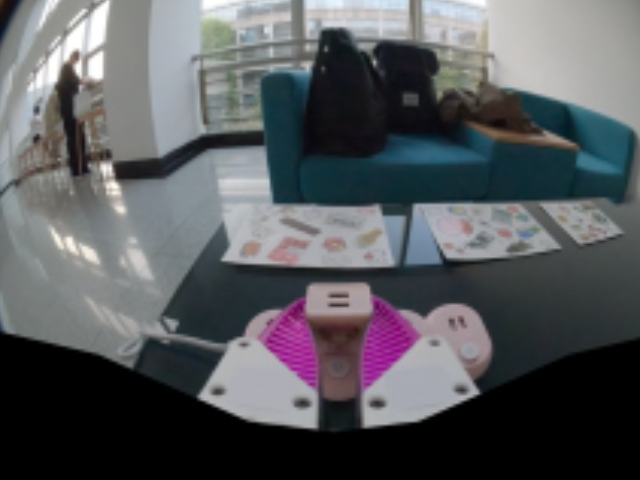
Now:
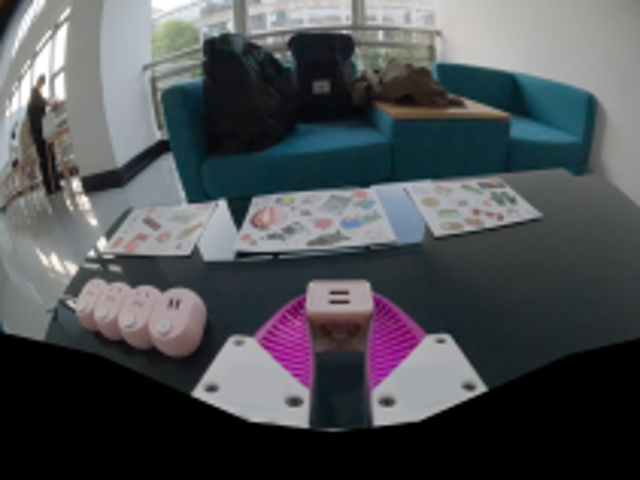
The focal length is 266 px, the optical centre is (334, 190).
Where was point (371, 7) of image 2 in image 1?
[428, 24]
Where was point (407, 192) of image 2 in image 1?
[543, 210]
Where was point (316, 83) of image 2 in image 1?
[406, 95]
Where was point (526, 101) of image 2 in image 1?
[576, 132]
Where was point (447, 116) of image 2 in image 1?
[532, 143]
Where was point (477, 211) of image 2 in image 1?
[589, 227]
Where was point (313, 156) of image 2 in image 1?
[426, 168]
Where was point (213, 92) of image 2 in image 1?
[323, 88]
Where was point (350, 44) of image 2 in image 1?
[433, 59]
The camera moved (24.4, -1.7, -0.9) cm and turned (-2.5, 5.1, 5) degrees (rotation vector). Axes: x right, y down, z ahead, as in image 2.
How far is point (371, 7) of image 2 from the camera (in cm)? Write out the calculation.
Same point in image 1: (428, 24)
Lens distortion: too large to triangulate
Depth by eye ≈ 222.8 cm
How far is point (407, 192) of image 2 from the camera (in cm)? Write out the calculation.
Same point in image 1: (543, 210)
Lens distortion: too large to triangulate
Depth by eye ≈ 43.2 cm
